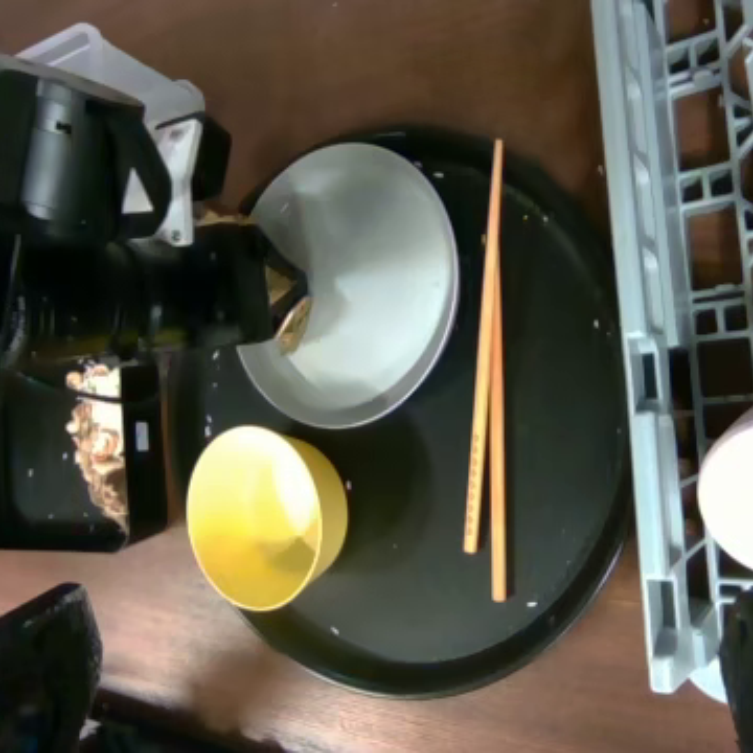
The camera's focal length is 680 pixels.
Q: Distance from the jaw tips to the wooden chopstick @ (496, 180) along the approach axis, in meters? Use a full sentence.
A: In the gripper's forward direction, the gap from the tips to the wooden chopstick @ (496, 180) measures 0.326 meters.
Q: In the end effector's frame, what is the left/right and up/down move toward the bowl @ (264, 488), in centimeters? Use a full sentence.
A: In the end effector's frame, pointing the fingers straight at the bowl @ (264, 488) calls for a shift of 10.0 centimeters left and 20.7 centimeters down.
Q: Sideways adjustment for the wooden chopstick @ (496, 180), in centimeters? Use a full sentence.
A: To line the gripper up with the wooden chopstick @ (496, 180), it needs to move 5.3 centimeters right.
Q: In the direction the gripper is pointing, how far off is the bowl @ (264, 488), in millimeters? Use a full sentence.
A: Counting only the direction the gripper points, the bowl @ (264, 488) is ahead of the jaw tips by 339 millimeters.
